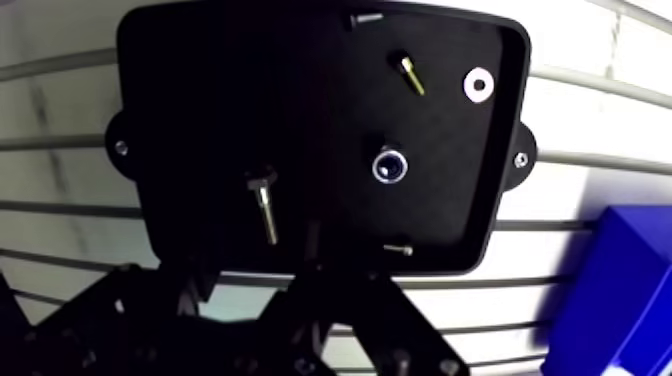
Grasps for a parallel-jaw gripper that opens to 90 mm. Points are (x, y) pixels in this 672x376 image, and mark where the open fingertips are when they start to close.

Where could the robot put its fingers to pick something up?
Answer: [[378, 86], [440, 67]]

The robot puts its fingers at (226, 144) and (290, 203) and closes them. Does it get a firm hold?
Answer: Yes

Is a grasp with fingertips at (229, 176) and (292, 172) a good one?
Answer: Yes

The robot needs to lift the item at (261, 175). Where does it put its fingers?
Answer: [[253, 149], [265, 197]]

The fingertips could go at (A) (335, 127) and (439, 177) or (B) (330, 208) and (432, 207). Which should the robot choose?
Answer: A

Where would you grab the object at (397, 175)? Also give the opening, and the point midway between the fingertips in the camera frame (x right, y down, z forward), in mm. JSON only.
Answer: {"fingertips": [[350, 170], [423, 145]], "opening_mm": 40, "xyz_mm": [28, -21, 196]}

